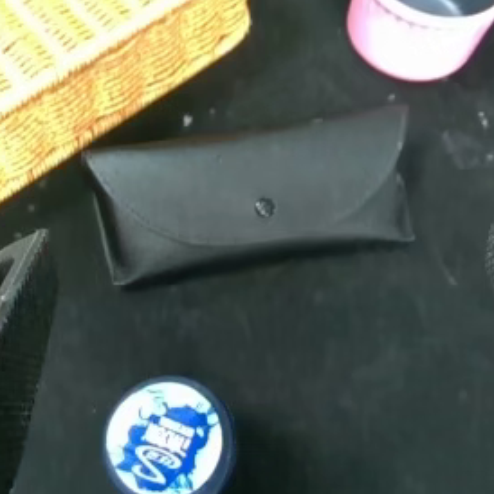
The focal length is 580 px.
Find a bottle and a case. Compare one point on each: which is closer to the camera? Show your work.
Bottle: at (168, 449), depth ≈ 20.5 cm
Case: at (255, 219), depth ≈ 29.3 cm
Depths: 20.5 < 29.3
Closer to the camera: bottle
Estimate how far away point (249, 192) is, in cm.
29.4
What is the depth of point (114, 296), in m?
0.31
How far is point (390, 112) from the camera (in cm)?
30.6
